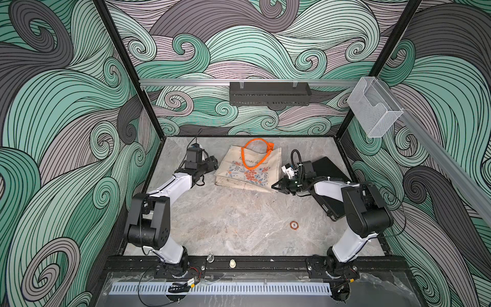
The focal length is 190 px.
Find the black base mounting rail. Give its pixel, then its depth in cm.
(203, 265), 75.5 cm
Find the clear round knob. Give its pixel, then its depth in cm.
(211, 258), 75.2 cm
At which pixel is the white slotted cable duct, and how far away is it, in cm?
(190, 288), 70.8 cm
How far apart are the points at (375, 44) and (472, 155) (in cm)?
58.4
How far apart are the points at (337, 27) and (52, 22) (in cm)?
101.9
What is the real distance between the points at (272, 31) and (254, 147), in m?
0.62
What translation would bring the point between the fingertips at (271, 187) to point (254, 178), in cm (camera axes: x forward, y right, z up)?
4.9, -8.4, 3.6
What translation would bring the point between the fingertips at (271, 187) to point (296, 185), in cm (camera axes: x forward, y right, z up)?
-10.7, 9.1, 2.9
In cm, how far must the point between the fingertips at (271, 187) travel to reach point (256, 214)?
15.0
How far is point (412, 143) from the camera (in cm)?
74.5
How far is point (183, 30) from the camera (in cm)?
81.0
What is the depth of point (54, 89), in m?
0.56
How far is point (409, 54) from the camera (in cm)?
75.4
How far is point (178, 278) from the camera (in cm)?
71.8
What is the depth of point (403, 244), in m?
0.79
